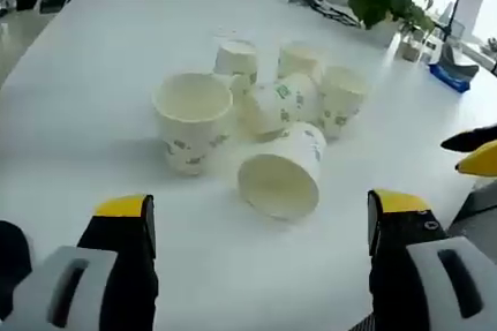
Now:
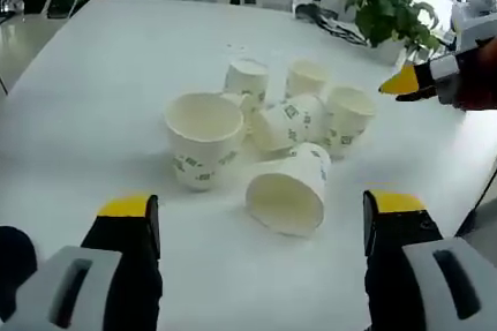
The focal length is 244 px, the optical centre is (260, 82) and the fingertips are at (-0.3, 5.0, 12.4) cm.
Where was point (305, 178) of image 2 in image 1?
[298, 159]
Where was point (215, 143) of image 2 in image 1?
[204, 124]
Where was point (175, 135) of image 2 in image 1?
[164, 118]
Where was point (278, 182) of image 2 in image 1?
[271, 164]
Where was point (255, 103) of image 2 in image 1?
[246, 84]
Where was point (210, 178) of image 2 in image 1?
[200, 161]
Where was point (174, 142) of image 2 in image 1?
[163, 125]
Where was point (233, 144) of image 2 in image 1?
[224, 127]
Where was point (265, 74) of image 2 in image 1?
[256, 54]
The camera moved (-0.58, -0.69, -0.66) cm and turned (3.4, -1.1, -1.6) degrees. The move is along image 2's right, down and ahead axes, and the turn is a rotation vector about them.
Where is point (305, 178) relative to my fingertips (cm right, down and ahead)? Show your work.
Same point in image 1: (298, 159)
Lens distortion: small
Corrected for the turn = (298, 159) rotated by (-3.4, 1.1, 1.6) degrees = (301, 177)
Shift in x = 301 - 305 = -4 px, too small to triangulate
Estimated depth ~ 19.1 cm
Right of the camera ~ 3.8 cm
Down from the camera ~ 8.1 cm
From the fingertips = (right, down, depth) - fingertips = (3.8, 8.1, 19.1) - (-0.3, 5.0, 12.4) = (4.1, 3.1, 6.7) cm
Would the fingertips close on that exact spot? no
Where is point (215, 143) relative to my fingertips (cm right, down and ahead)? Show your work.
Same point in image 1: (204, 124)
Lens distortion: small
Corrected for the turn = (204, 124) rotated by (-3.4, 1.1, 1.6) degrees = (207, 137)
Shift in x = 207 - 215 = -8 px, too small to triangulate
Estimated depth ~ 19.4 cm
Right of the camera ~ -3.7 cm
Down from the camera ~ 5.1 cm
From the fingertips = (right, down, depth) - fingertips = (-3.7, 5.1, 19.4) - (-0.3, 5.0, 12.4) = (-3.4, 0.1, 7.0) cm
Would the fingertips close on that exact spot? no
